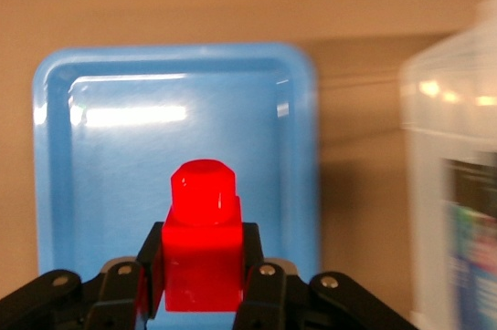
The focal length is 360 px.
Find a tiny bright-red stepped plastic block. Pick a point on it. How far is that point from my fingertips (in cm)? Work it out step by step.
Where the fingertips would meet: at (204, 256), depth ≈ 16.4 cm
Tiny bright-red stepped plastic block: at (202, 247), depth ≈ 13.2 cm
Ahead = object depth - fingertip depth = 13.2 - 16.4 = -3.2 cm
Right of the fingertips ≈ 0.1 cm
Down from the fingertips ≈ -1.6 cm
Straight-line distance = √(ahead² + right² + down²) = √((-3.2)² + 0.1² + (-1.6)²) = 3.6 cm
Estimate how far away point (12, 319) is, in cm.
9.2
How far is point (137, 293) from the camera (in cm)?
10.2
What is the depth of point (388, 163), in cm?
36.1
